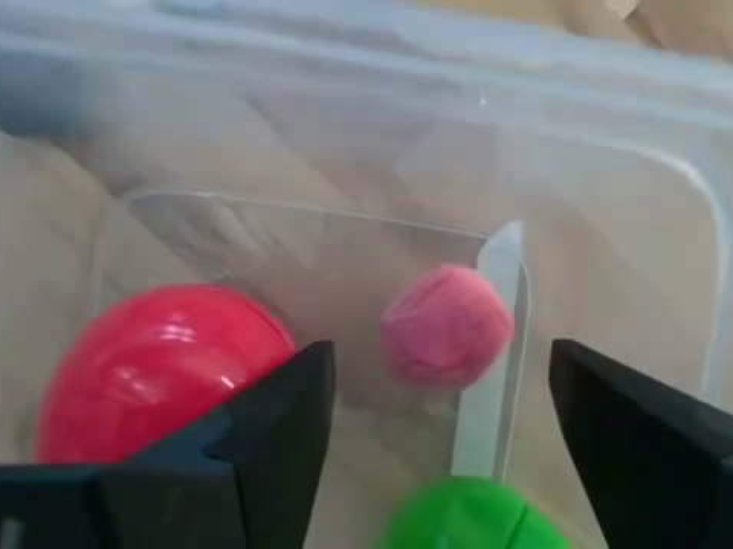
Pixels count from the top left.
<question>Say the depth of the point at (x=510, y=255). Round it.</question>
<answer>Close to 13 cm.</answer>
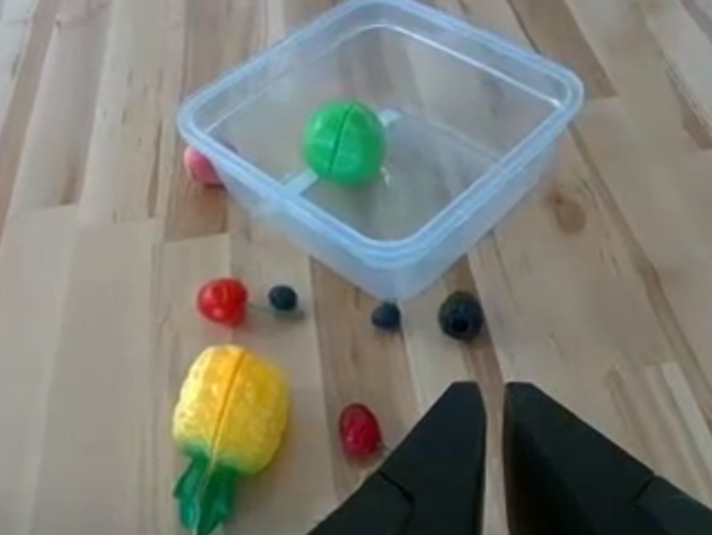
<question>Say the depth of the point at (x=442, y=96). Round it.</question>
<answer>Close to 50 cm.</answer>
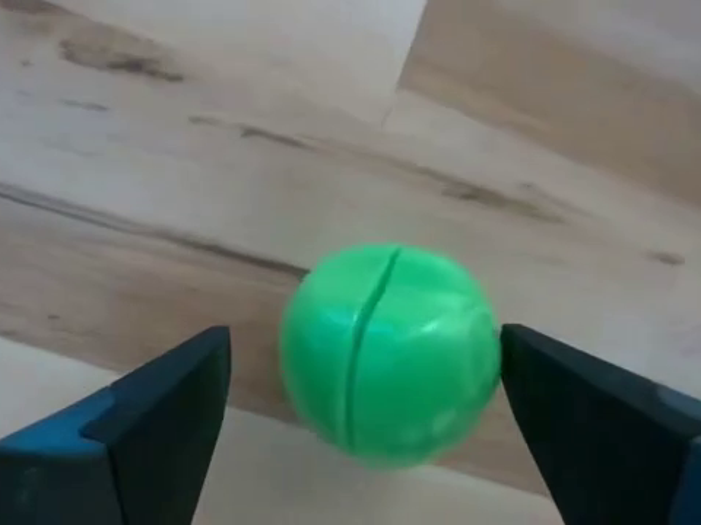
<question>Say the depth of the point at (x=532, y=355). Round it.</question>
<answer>Close to 9 cm.</answer>
